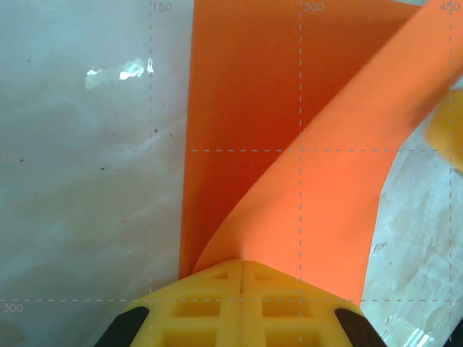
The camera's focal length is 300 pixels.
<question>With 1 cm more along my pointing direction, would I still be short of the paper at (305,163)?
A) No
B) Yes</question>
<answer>B) Yes</answer>
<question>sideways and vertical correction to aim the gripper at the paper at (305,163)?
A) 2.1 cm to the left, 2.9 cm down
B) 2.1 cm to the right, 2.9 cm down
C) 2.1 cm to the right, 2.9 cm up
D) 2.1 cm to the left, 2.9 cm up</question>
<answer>C) 2.1 cm to the right, 2.9 cm up</answer>
